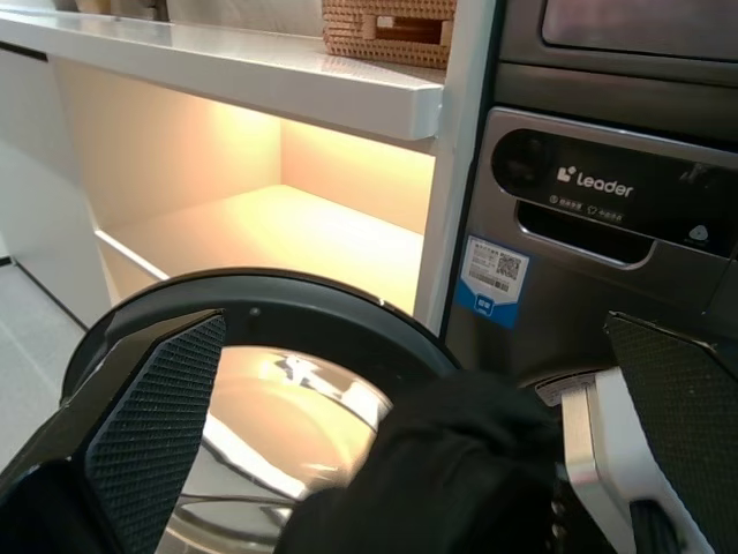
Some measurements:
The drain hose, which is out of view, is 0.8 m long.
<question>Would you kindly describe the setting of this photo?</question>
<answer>It appears to be a laundry area with built-in white cabinetry and a lit shelf.</answer>
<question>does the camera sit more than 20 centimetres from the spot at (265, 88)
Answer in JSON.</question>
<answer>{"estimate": true}</answer>
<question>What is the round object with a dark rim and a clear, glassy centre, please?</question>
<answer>It is the open door of a front-loading washing machine.</answer>
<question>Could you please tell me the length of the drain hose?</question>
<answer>The drain hose is 0.8 m long.</answer>
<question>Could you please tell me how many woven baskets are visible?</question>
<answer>There is one woven basket visible.</answer>
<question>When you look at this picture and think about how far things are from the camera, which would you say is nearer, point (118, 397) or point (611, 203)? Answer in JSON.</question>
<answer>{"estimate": "point (118, 397)"}</answer>
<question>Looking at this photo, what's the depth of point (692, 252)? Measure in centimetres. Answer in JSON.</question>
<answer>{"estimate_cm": 28.1}</answer>
